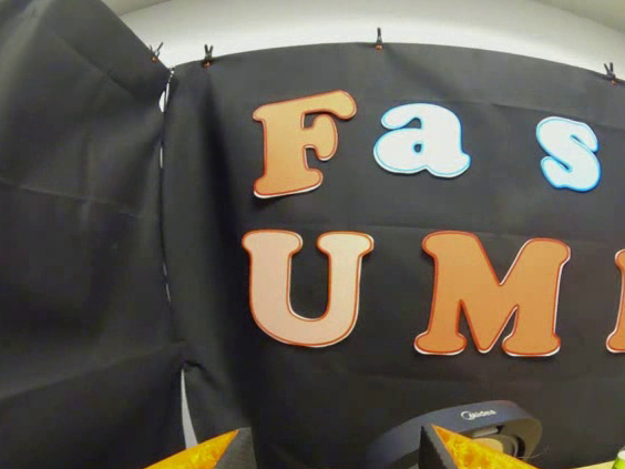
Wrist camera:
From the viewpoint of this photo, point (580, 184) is 67.4 centimeters away.
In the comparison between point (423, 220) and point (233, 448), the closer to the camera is point (233, 448).
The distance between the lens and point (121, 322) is 70.7 centimeters.
